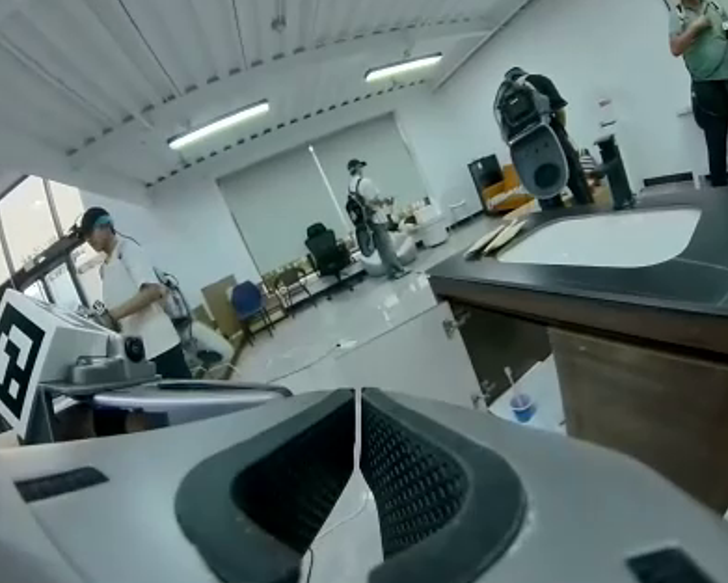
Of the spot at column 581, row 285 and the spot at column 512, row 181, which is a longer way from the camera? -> The spot at column 512, row 181
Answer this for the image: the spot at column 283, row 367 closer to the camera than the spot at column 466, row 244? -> Yes
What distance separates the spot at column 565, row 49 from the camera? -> 2.27 m
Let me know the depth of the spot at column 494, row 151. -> 4.27 m
